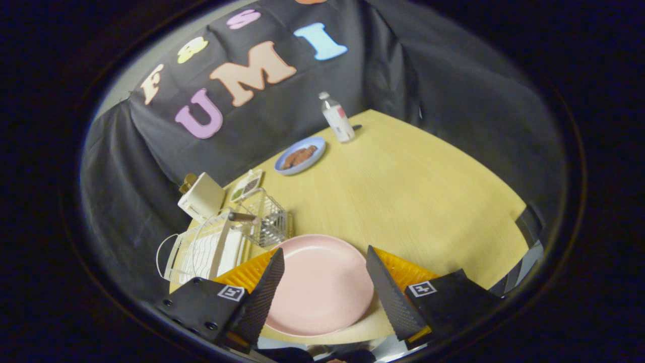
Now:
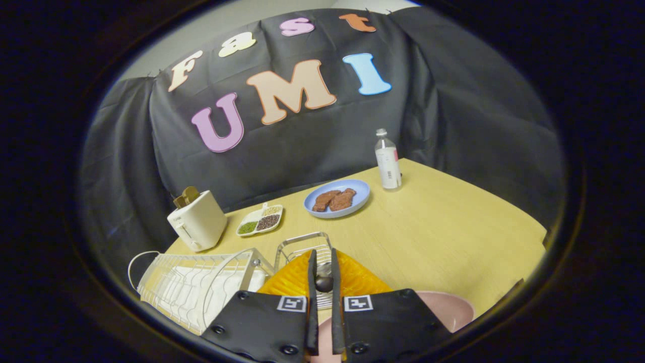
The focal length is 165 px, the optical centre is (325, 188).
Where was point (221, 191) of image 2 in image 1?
[217, 169]
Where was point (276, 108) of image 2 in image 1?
[242, 90]
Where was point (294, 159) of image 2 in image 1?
[270, 128]
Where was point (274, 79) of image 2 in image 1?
[233, 68]
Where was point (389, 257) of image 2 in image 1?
[325, 202]
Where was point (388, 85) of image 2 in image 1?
[343, 48]
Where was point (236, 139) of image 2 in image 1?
[218, 123]
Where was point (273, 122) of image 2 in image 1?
[243, 102]
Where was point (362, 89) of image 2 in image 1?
[318, 56]
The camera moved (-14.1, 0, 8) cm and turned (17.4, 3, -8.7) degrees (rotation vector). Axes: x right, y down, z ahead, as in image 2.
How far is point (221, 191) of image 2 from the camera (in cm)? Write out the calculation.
Same point in image 1: (217, 169)
Lens distortion: too large to triangulate
Estimated depth ≈ 76.1 cm
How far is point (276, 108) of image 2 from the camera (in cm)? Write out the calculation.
Same point in image 1: (242, 90)
Lens distortion: too large to triangulate
Estimated depth ≈ 64.1 cm
